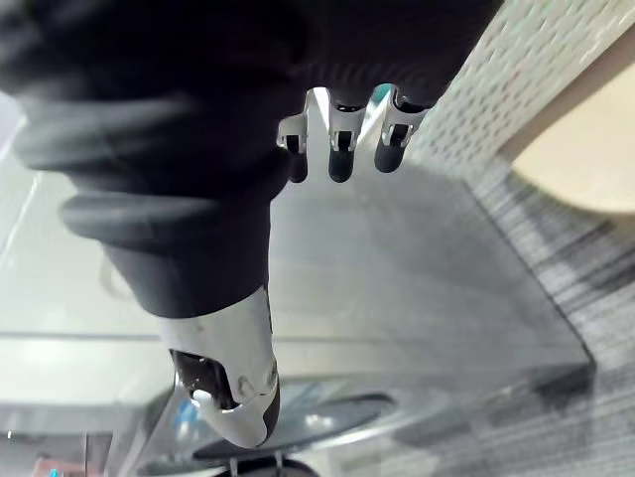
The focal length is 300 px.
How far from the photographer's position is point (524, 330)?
0.529m

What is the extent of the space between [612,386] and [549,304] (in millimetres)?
159

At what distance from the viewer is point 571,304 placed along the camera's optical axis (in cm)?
55.3

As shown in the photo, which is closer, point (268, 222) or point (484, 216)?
point (268, 222)

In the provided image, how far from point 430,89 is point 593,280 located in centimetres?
65.6

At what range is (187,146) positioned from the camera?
4.5 cm

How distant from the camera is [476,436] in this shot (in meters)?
0.657

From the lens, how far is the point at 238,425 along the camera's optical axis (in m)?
0.078

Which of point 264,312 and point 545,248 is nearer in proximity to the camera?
point 264,312

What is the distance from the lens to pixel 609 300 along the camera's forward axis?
0.508 meters

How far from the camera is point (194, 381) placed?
71 millimetres

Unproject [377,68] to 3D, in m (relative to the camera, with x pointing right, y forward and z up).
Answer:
(0.017, 0.073, 0.044)

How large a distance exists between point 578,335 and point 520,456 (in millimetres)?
266

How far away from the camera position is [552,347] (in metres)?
0.540

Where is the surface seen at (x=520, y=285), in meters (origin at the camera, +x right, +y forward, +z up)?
(0.447, 0.631, -0.077)

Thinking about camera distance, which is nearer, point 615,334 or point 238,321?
point 238,321

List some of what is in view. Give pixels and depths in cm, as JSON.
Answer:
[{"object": "basket wall", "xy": [536, 70], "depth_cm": 24.8}]
